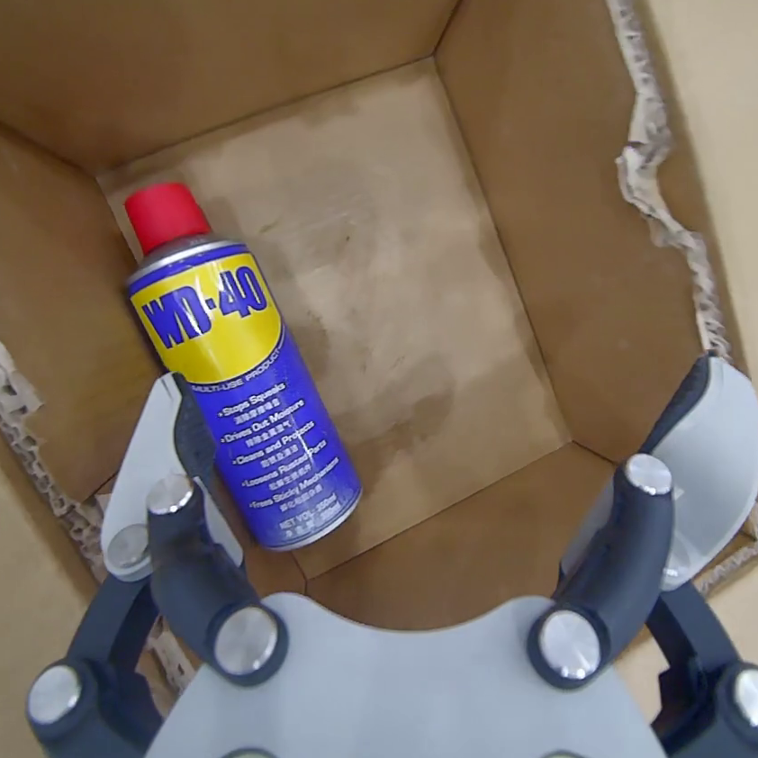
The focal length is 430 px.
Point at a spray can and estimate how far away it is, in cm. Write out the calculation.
Location: (242, 374)
Opposite edges: (145, 188), (324, 536)
Size in pixels = sqrt((324 - 145)^2 + (536 - 188)^2) = 391 px
Real size: about 19.7 cm
Depth = focal length * real size / size in pixels = 430 * 19.7 / 391 = 21.7 cm
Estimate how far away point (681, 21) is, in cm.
13.8
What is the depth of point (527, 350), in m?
0.31
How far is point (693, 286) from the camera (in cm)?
16.4
